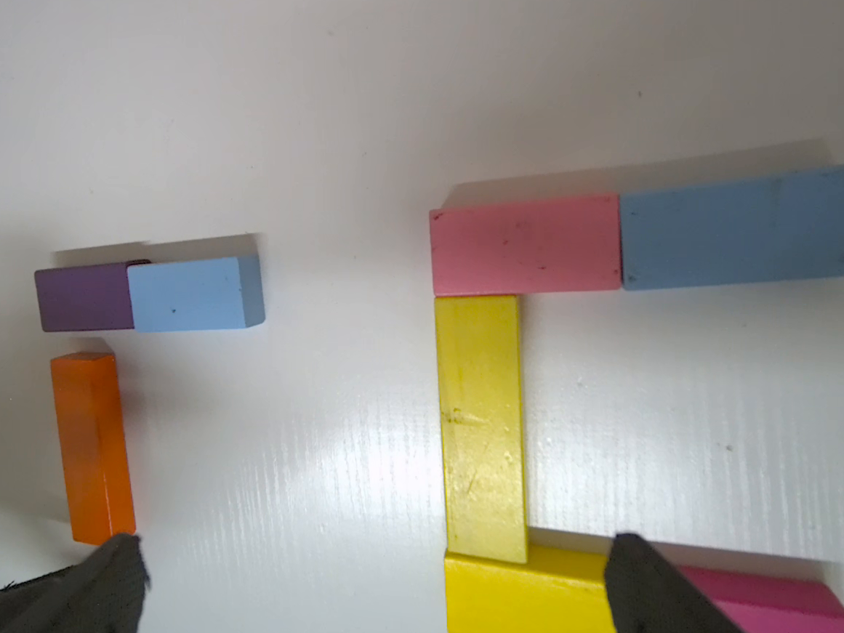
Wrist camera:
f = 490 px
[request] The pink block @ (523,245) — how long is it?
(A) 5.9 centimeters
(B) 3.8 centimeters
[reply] A
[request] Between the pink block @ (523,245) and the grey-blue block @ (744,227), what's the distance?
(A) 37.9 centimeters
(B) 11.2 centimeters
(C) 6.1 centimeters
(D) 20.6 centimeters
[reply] C
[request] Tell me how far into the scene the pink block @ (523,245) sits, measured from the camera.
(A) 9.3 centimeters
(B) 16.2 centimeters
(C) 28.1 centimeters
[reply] B
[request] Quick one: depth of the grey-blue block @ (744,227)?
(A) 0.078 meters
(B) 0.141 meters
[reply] B
